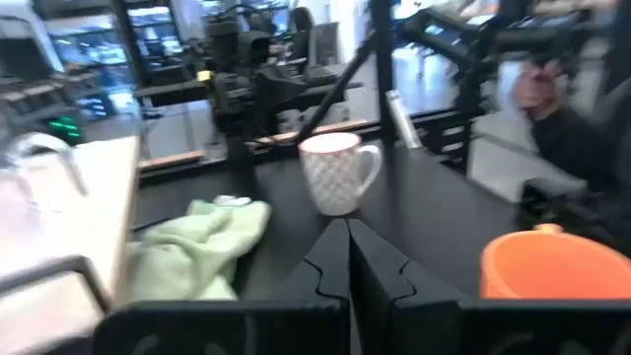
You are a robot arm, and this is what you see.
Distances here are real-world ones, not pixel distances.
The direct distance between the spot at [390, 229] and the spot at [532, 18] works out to 57 cm.
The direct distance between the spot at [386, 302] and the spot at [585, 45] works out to 80 cm.
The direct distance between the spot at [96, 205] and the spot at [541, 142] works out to 96 cm.
